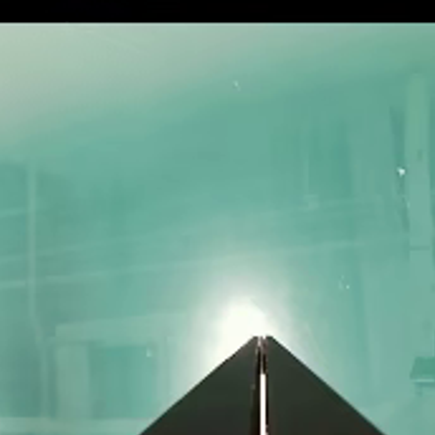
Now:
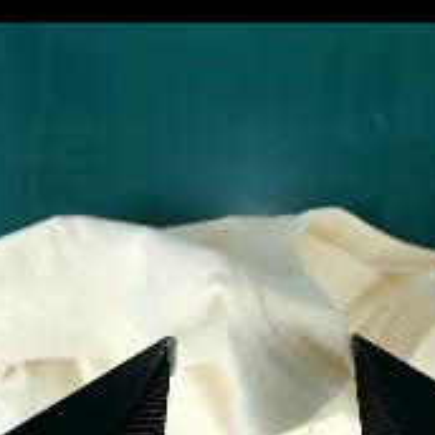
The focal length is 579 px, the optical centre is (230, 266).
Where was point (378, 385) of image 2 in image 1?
on the gripper
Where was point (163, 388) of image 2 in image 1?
on the gripper
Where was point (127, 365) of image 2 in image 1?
on the gripper
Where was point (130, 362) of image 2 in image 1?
on the gripper
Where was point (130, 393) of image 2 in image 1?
on the gripper
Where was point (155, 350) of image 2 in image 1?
on the gripper
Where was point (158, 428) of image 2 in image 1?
on the gripper
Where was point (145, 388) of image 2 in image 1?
on the gripper
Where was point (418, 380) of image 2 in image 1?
on the gripper
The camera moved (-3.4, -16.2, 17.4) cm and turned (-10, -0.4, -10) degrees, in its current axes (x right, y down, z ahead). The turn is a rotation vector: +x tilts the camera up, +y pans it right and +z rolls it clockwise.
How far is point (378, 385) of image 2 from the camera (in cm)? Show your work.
Same point in image 1: it moves with the camera, so can't triangulate
Estimated depth ≈ 13.7 cm
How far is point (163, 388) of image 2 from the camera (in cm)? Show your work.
Same point in image 1: it moves with the camera, so can't triangulate
Estimated depth ≈ 15.6 cm
